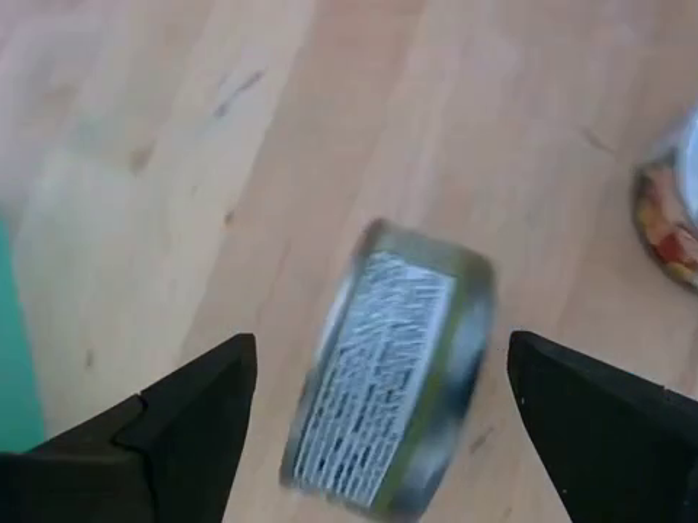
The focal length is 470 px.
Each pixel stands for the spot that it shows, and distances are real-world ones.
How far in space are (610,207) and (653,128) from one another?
0.124 feet

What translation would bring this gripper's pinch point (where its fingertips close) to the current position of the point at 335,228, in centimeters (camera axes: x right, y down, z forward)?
(-1.3, -3.4, 8.5)

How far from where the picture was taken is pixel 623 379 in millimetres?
78

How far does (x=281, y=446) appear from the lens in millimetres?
183

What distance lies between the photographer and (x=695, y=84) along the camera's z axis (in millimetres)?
194

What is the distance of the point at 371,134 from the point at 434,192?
0.119 ft

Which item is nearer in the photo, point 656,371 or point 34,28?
point 656,371

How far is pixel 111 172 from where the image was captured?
20.4 centimetres

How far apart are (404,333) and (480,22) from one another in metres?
0.158

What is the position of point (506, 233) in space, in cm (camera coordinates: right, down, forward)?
(6.3, -1.1, 19.0)

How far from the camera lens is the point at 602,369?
0.272 feet

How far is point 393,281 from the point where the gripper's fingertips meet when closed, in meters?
0.017

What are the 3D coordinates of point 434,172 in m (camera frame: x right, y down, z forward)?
(0.035, -0.037, 0.195)

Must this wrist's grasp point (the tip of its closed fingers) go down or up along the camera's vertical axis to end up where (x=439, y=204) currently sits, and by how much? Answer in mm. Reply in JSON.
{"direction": "up", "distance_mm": 44}

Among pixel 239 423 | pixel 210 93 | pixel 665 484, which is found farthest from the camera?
pixel 210 93

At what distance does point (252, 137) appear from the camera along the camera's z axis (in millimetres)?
203

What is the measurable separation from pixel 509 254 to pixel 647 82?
0.093 m

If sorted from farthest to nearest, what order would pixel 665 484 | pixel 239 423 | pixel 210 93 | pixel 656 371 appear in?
pixel 210 93
pixel 656 371
pixel 239 423
pixel 665 484

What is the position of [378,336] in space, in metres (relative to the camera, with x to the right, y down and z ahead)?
(0.007, 0.018, 0.111)

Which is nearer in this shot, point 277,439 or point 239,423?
point 239,423

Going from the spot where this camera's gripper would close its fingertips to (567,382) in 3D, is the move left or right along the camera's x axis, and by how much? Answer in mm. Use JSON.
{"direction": "right", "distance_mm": 31}

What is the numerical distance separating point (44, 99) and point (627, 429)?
0.250m

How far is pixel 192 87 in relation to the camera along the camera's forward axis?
208 mm

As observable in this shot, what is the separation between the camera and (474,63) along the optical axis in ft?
0.661

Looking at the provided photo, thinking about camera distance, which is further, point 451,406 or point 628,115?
point 628,115

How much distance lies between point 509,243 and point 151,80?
0.561ft

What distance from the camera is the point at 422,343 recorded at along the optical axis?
4.32 inches
